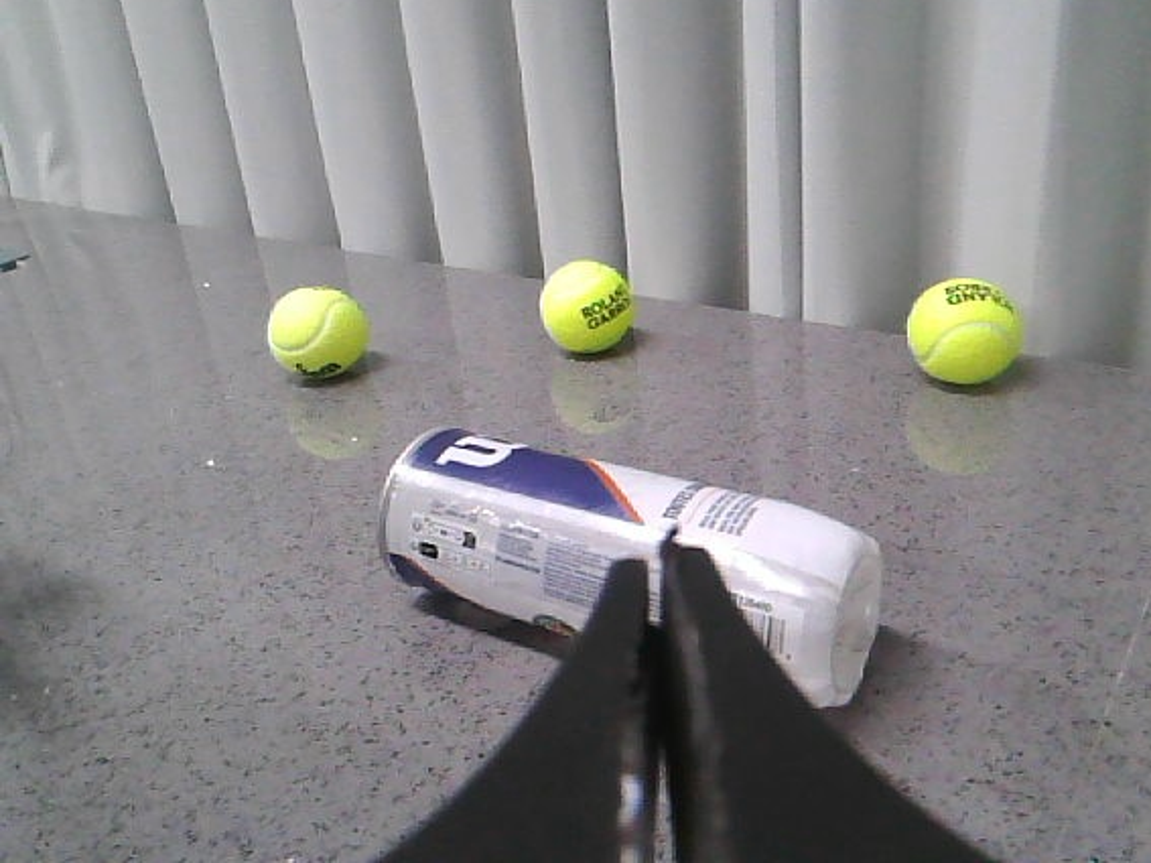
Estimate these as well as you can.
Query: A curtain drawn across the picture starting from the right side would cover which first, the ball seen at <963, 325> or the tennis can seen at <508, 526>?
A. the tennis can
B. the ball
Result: B.
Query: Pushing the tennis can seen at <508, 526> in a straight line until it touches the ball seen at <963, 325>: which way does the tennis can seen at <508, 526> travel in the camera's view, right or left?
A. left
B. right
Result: B.
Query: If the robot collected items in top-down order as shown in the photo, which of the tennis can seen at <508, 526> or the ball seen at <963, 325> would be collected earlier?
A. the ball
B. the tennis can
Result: A.
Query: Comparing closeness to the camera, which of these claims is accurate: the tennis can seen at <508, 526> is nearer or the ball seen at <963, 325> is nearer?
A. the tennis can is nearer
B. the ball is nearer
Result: A.
